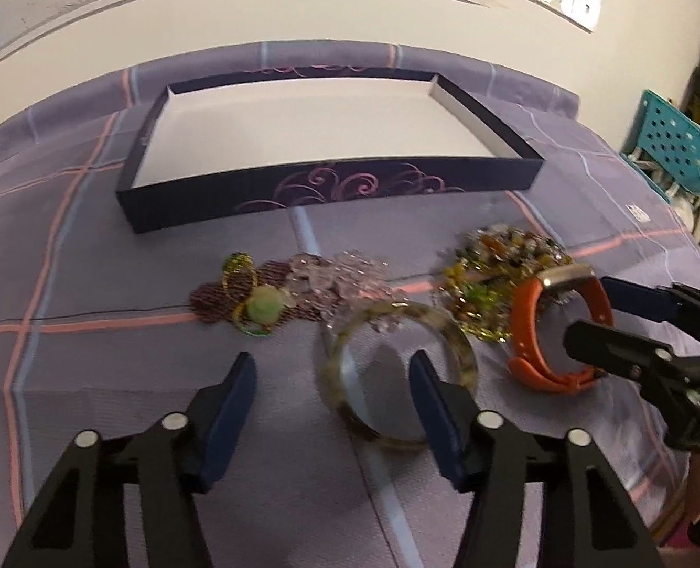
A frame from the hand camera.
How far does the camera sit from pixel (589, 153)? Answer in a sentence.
From the lens, pixel (589, 153) is about 0.320 m away.
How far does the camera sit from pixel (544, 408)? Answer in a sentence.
From the lens, pixel (544, 408) is about 0.123 m away.
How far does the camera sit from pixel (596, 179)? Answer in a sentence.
From the lens, pixel (596, 179) is about 0.279 m away.
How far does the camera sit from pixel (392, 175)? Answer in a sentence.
From the lens, pixel (392, 175) is about 0.185 m away.
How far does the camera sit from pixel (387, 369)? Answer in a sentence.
From the lens, pixel (387, 369) is about 0.131 m away.
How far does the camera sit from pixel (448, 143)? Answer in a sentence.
From the lens, pixel (448, 143) is about 0.255 m away.
